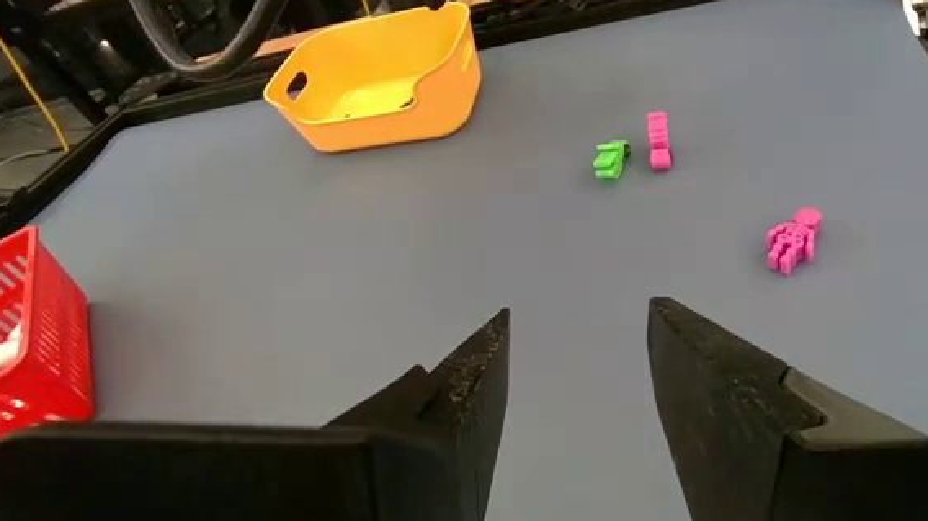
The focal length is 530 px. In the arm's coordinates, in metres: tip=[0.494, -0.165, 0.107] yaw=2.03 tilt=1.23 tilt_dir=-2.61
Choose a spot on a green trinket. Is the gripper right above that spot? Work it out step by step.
Green trinket: pixel (610, 159)
Spot straight below the gripper: below the image
Gap right in the image: about 0.025 m
Gap up in the image: about 0.183 m
Image right, in the arm's axes = (cos(yaw), sin(yaw)) = (cos(2.03), sin(2.03)) = (-0.443, 0.896)
Image up, in the arm's axes = (-sin(yaw), cos(yaw)) = (-0.896, -0.443)
Move = gap right * image right + gap up * image up = 0.025 * (-0.443, 0.896) + 0.183 * (-0.896, -0.443) = (-0.175, -0.059) m
New position = tip + move = (0.494, -0.165) + (-0.175, -0.059) = (0.319, -0.224) m
Length of the move = sqrt((-0.175)^2 + (-0.059)^2) = 0.185 m
Lined up (within 0.02 m)? 0.185 >= 0.02, so no
